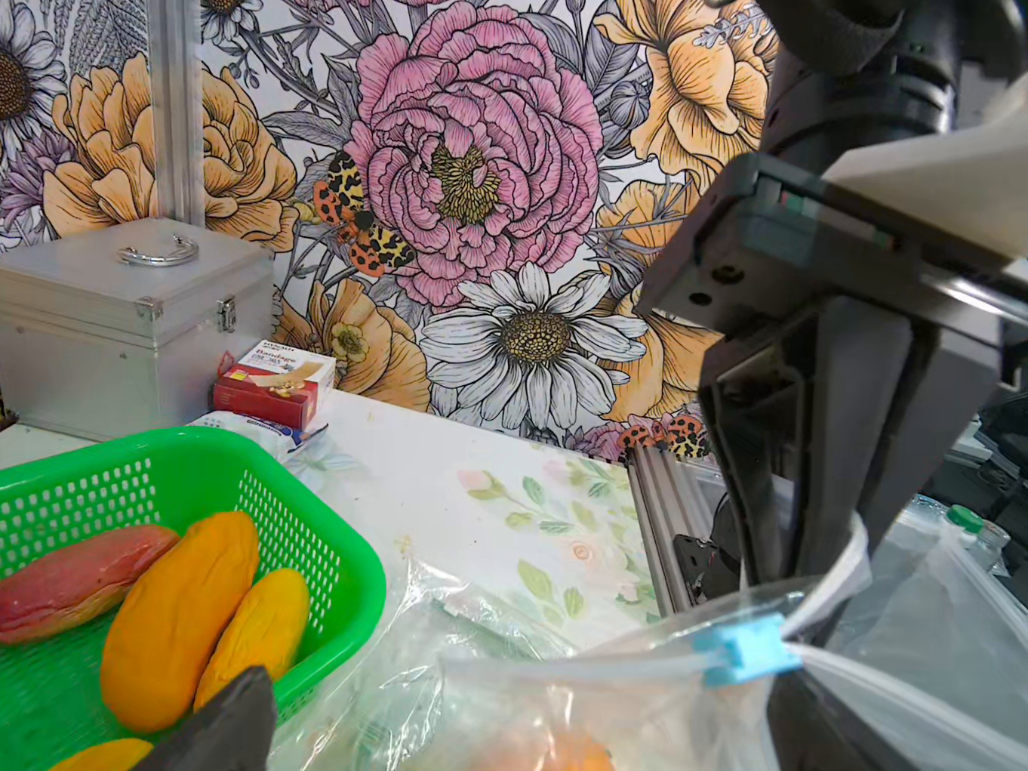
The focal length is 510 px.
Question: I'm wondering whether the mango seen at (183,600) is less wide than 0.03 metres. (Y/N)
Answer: N.

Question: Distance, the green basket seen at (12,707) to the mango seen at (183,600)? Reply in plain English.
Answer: 0.109 metres or so.

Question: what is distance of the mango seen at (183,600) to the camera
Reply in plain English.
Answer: Approximately 0.355 metres.

